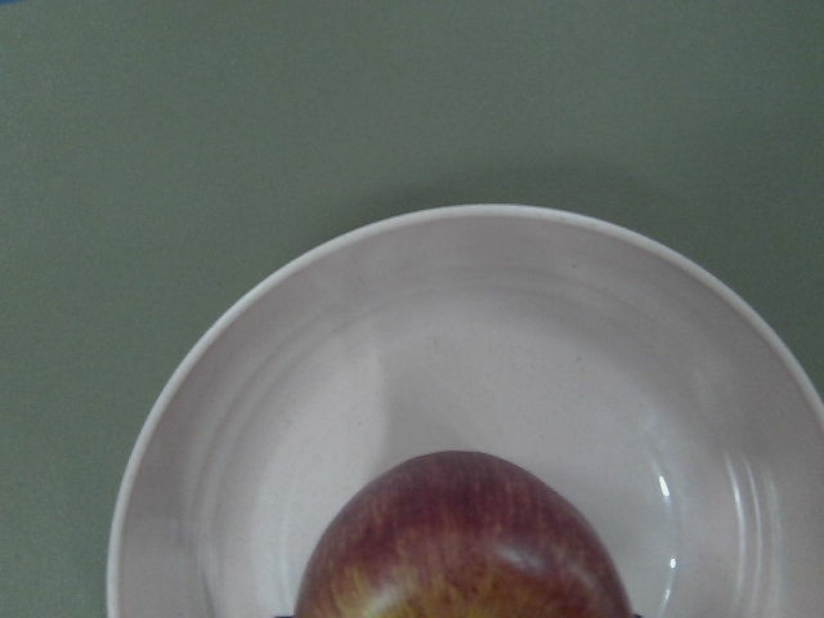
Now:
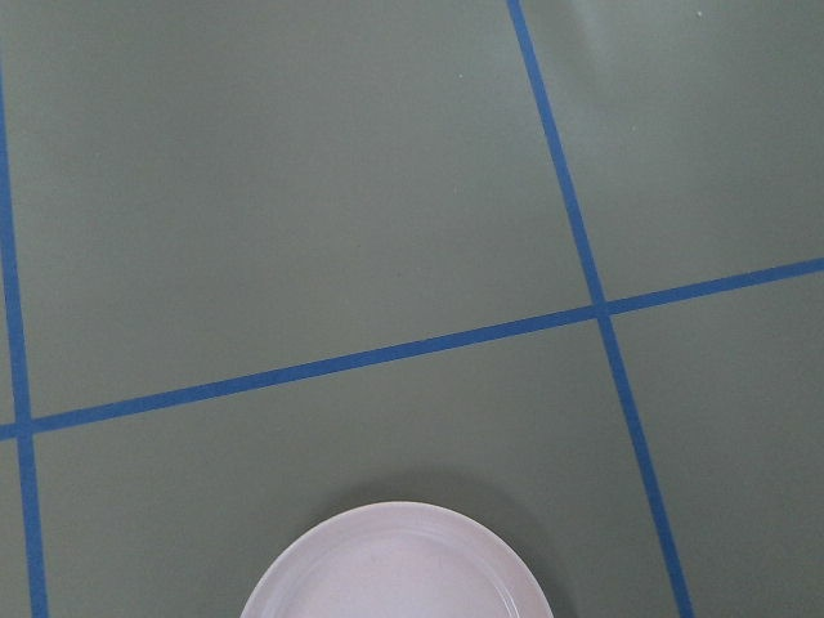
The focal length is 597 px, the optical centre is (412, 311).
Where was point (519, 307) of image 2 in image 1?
out of view
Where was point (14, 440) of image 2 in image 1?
out of view
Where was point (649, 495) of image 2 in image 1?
out of view
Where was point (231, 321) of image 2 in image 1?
out of view
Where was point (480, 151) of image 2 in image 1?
out of view
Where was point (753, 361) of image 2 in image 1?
out of view
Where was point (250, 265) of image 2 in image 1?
out of view
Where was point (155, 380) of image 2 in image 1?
out of view
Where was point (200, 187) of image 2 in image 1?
out of view
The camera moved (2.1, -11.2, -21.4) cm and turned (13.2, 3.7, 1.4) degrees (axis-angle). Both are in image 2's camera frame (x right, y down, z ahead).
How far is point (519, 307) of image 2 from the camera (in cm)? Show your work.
In image 1: out of view, so can't triangulate
Estimated depth: about 43.7 cm
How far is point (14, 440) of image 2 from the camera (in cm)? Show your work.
In image 1: out of view, so can't triangulate
Estimated depth: about 39.0 cm
